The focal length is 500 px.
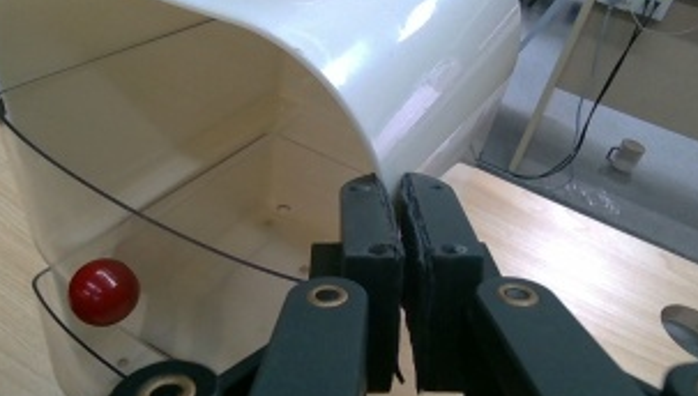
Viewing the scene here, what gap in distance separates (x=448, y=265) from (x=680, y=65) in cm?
144.7

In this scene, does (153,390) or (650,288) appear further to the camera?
(650,288)

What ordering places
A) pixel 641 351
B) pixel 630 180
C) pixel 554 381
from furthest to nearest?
pixel 630 180
pixel 641 351
pixel 554 381

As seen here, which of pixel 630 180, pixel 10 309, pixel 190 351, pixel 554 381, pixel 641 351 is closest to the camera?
pixel 554 381

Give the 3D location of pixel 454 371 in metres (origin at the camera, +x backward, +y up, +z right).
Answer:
(-0.080, -0.028, 0.017)

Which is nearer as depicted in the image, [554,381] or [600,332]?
[554,381]

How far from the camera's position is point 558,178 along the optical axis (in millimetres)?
1750

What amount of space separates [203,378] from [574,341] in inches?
1.74

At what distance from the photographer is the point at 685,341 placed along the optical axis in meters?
0.339

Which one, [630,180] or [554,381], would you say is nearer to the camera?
[554,381]

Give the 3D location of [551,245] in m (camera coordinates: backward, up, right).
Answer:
(-0.394, -0.037, 0.160)

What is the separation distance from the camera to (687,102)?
4.128ft

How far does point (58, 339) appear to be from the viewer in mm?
246

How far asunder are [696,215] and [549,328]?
6.668ft

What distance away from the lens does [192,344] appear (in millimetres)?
235

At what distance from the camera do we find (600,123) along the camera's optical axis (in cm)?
211.7

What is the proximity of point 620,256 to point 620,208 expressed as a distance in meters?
1.457

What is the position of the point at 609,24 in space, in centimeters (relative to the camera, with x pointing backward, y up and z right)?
(-126.0, 44.5, 66.6)

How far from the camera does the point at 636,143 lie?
1.894m

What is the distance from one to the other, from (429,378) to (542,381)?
0.095 ft

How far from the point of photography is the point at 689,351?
1.091ft

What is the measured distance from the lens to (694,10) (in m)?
1.156

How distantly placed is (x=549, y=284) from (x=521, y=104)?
1777 millimetres
